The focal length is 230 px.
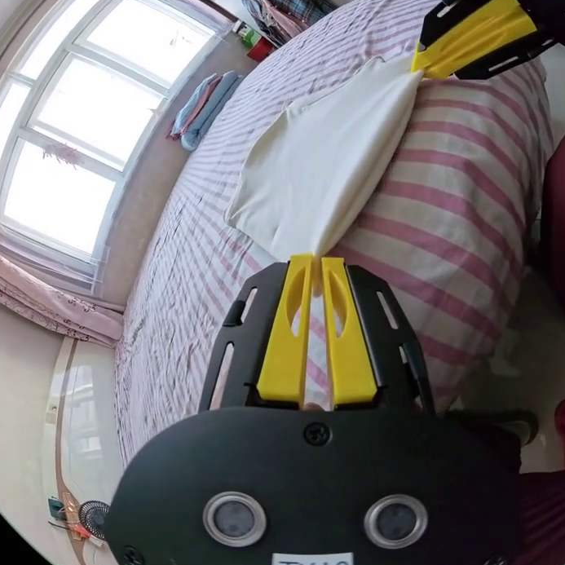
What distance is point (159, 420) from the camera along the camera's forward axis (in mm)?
765

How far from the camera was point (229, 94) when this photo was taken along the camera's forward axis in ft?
5.213

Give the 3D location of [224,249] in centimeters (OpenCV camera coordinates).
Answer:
(-15.3, -8.3, 59.0)

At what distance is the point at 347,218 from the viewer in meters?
0.245

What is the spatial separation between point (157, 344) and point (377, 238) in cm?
109.1

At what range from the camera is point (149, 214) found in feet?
7.754

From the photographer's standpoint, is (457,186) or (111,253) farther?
(111,253)

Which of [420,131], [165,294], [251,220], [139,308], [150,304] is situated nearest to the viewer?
[420,131]

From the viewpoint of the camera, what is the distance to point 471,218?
6.90 inches

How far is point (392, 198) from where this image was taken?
0.227 metres

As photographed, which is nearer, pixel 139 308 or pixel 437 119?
pixel 437 119

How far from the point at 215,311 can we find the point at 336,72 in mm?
685

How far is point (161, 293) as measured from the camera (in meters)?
1.144

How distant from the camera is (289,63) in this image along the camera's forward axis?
75.7cm

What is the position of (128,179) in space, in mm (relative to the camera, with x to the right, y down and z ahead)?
(-1772, -1081, 2106)

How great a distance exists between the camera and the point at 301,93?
53.6 centimetres

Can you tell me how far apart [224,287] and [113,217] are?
2.558 metres

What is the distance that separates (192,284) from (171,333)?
10.29 inches

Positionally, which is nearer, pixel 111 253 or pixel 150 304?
pixel 150 304

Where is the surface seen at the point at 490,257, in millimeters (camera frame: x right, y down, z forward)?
(219, -21, 179)

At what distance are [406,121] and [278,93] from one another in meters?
0.732

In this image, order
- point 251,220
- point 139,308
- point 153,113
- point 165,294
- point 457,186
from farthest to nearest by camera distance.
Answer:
point 153,113 → point 139,308 → point 165,294 → point 251,220 → point 457,186

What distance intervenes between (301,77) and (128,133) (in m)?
2.654
